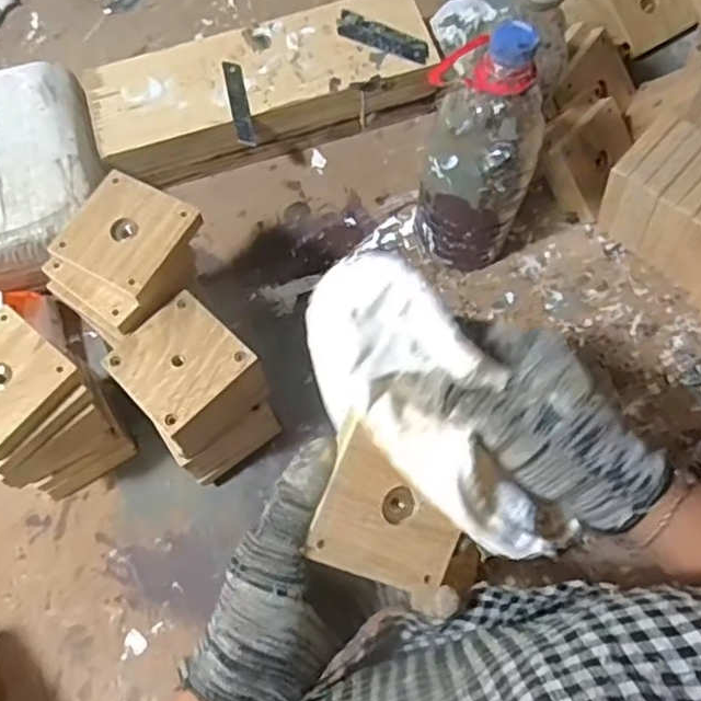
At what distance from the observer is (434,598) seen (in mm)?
357

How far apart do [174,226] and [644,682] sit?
1.307ft

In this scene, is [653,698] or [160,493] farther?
[160,493]

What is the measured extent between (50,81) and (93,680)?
0.534 meters

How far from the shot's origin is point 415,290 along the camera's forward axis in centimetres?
31.3

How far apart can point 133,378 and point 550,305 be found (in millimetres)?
384

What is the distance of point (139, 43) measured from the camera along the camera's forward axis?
0.758 metres

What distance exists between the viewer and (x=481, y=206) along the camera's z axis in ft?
1.802

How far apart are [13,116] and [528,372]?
0.529 m

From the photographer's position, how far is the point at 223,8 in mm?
777

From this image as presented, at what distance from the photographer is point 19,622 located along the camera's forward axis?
522 millimetres

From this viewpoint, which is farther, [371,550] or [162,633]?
[162,633]

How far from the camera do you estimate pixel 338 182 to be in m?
0.692

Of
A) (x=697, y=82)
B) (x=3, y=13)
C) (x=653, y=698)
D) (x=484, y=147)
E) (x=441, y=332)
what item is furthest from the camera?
(x=3, y=13)

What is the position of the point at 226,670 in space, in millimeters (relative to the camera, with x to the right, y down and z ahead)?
(-59, 151, 310)

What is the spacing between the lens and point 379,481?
0.342 meters

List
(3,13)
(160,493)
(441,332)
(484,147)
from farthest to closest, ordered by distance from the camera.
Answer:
(3,13) > (160,493) > (484,147) > (441,332)

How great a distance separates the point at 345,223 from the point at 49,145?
28.5 centimetres

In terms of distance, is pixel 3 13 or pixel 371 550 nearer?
pixel 371 550

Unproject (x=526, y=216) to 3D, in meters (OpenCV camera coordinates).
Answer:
(0.174, -0.133, 0.674)

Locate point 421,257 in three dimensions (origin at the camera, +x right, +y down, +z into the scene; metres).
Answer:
(0.068, -0.090, 0.653)

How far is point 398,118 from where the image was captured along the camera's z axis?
71.1cm

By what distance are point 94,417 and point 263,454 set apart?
15.3 cm
